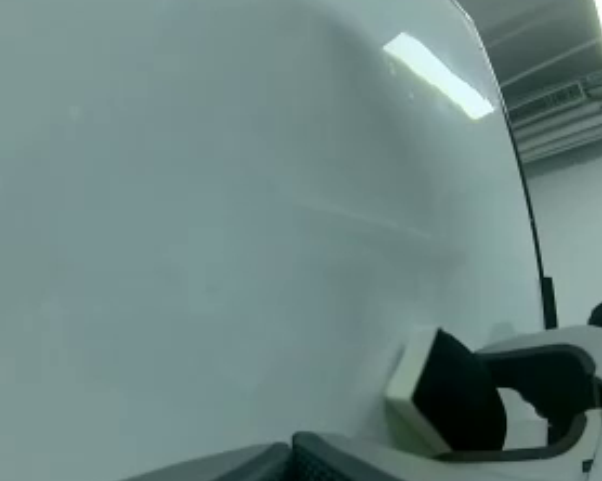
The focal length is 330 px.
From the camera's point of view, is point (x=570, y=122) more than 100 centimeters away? Yes
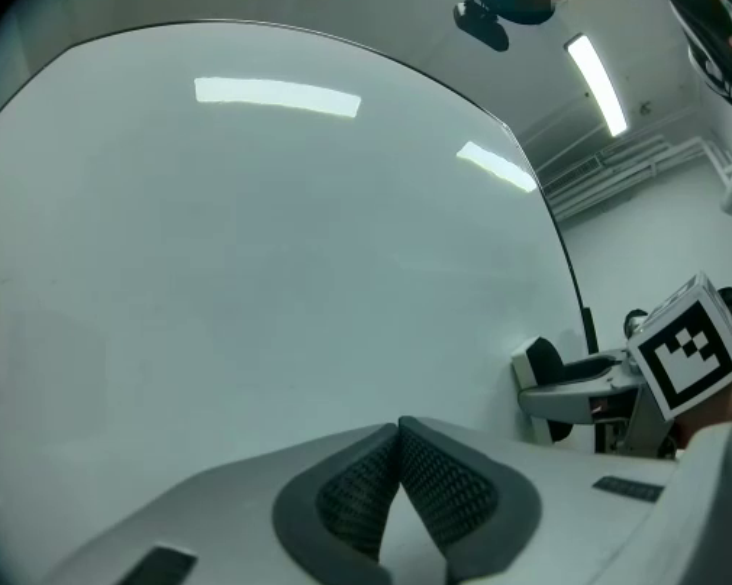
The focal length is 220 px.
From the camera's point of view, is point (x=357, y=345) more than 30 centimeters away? No
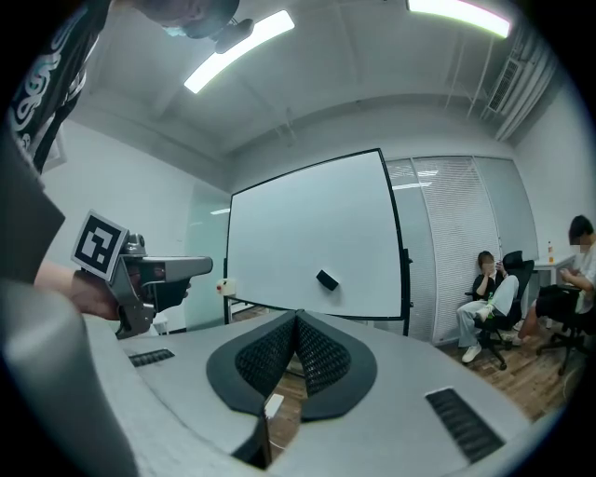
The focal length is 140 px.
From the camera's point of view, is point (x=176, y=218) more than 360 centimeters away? No
